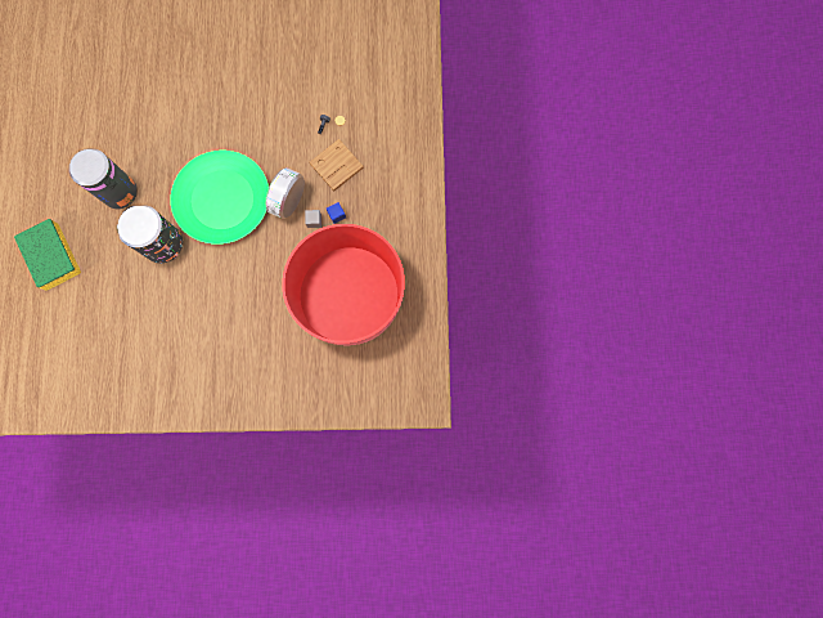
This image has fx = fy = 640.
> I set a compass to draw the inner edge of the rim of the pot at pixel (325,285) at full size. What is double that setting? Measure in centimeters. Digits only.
19.1
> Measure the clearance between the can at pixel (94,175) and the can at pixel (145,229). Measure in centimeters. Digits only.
6.0
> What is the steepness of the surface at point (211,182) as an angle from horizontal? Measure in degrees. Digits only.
0
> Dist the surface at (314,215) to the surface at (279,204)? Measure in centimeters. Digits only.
7.2
